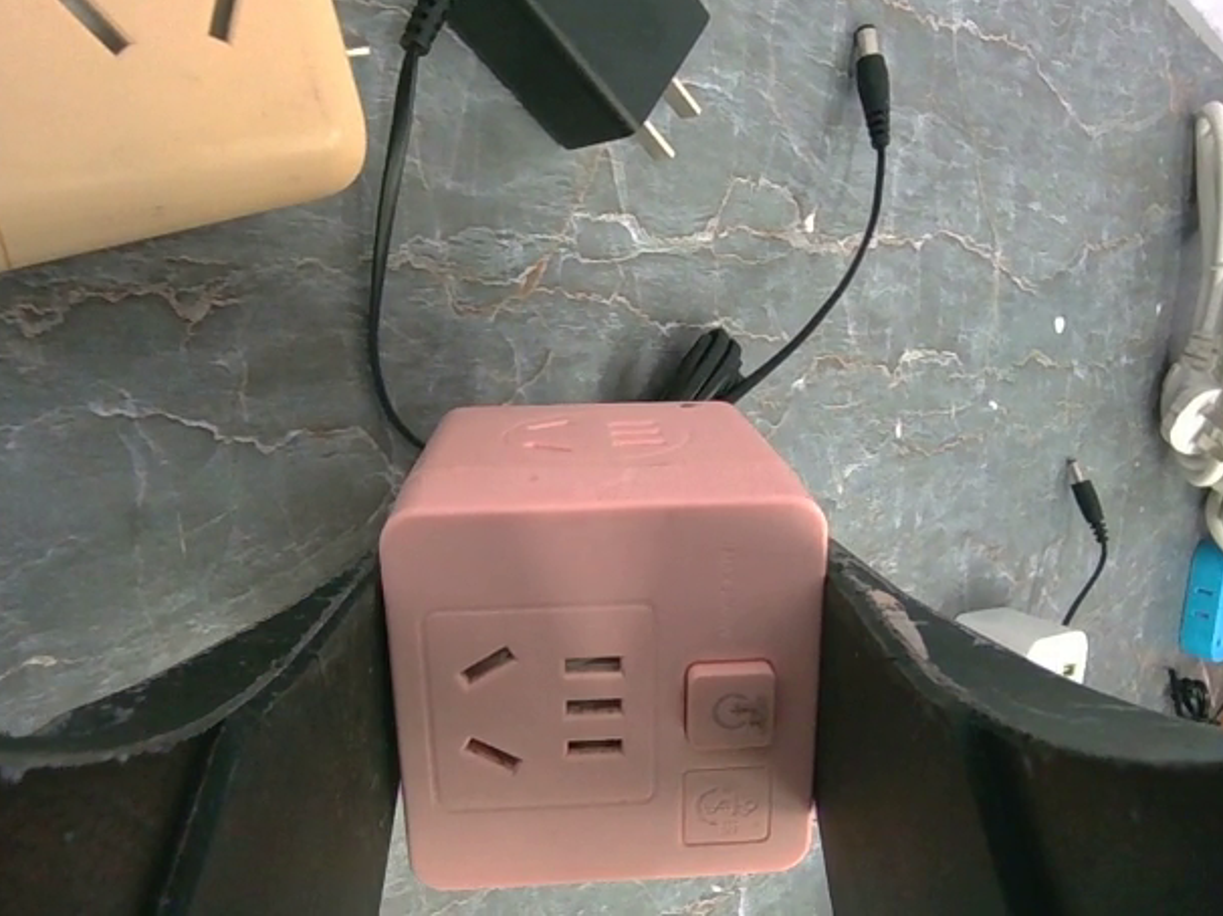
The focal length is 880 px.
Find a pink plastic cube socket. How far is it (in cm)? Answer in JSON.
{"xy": [606, 533], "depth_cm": 10.9}
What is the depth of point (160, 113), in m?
0.093
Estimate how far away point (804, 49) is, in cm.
23.5
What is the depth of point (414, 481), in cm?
12.0
